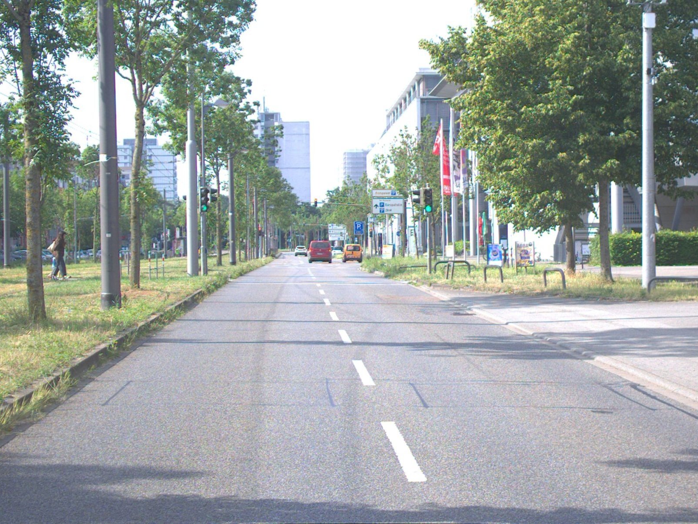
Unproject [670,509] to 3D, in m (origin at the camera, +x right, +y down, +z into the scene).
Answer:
(1.83, 1.40, 8.47)

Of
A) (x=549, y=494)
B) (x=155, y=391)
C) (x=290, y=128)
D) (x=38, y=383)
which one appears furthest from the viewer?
(x=290, y=128)

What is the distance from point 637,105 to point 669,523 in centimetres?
3199

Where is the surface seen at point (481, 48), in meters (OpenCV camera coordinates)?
(3.46, -5.51, 38.84)

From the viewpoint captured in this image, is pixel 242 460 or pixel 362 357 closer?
pixel 242 460

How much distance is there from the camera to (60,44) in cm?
2099

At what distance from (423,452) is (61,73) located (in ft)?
39.4

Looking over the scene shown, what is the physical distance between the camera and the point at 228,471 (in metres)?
9.60

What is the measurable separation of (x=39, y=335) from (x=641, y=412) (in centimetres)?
843

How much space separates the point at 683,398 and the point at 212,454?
5.83m

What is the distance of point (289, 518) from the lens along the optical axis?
8095mm

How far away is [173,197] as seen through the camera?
33.9 meters

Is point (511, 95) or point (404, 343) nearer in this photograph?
point (404, 343)

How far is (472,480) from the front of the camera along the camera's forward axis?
9.36 metres

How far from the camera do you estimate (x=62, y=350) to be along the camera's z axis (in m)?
16.9

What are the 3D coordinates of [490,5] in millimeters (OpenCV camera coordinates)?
(3941, -7100, 41660)

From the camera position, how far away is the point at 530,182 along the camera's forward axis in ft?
126

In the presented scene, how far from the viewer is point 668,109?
37753 mm

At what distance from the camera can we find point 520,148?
39872 millimetres

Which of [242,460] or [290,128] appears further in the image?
[290,128]

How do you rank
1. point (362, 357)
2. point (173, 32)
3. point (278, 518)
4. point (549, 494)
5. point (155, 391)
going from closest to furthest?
1. point (278, 518)
2. point (549, 494)
3. point (155, 391)
4. point (362, 357)
5. point (173, 32)

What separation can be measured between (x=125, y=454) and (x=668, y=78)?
2807 centimetres

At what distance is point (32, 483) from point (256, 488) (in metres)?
1.40
